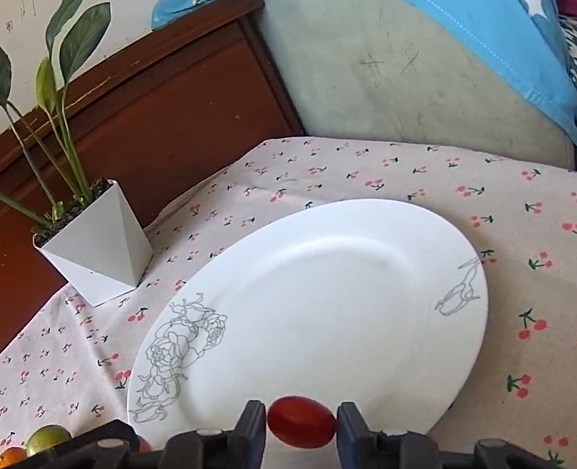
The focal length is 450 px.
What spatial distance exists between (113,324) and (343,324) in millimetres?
205

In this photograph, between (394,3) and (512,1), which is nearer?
(512,1)

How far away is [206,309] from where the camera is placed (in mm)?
287

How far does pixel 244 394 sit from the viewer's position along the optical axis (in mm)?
219

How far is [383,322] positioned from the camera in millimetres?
217

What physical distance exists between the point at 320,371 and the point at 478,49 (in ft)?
0.828

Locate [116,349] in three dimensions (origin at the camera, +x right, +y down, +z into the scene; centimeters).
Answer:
(-12.9, 8.2, 31.1)

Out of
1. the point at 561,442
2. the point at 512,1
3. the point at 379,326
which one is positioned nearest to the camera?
the point at 561,442

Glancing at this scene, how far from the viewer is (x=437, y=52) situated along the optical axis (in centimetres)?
32.8

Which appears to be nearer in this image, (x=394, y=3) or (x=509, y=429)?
(x=509, y=429)

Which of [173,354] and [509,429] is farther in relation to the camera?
[173,354]

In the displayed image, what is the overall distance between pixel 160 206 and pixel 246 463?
421 mm

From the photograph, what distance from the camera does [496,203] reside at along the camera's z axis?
0.256 m

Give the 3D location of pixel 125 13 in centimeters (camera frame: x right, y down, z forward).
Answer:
(-30.5, -43.1, 75.1)

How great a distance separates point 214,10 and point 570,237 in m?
0.403

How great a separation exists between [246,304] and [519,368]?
16.6 cm

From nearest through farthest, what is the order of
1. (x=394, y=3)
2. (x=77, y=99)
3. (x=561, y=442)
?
(x=561, y=442) < (x=394, y=3) < (x=77, y=99)

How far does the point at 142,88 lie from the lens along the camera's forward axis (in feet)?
1.420

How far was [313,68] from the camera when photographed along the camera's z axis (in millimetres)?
474

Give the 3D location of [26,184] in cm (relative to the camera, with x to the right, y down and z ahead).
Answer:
(-25.5, -5.8, 39.0)

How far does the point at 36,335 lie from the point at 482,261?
41.1 cm

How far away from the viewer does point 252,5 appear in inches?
18.16

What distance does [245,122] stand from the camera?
0.511m
